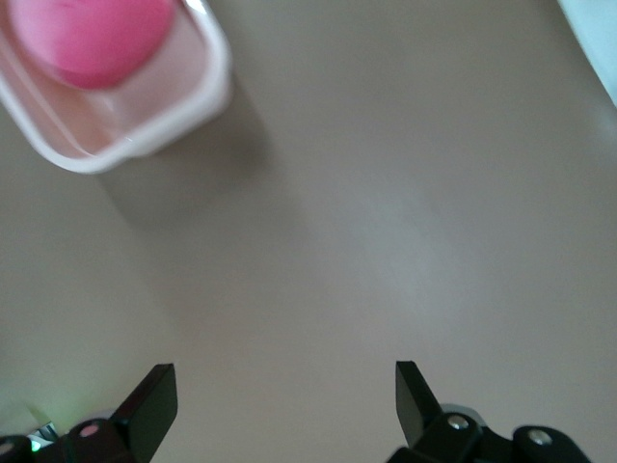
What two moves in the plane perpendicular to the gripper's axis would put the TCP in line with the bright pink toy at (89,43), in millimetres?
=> The gripper should go 235 mm left and 241 mm up.
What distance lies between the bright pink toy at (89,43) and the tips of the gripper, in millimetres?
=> It measures 439 mm.
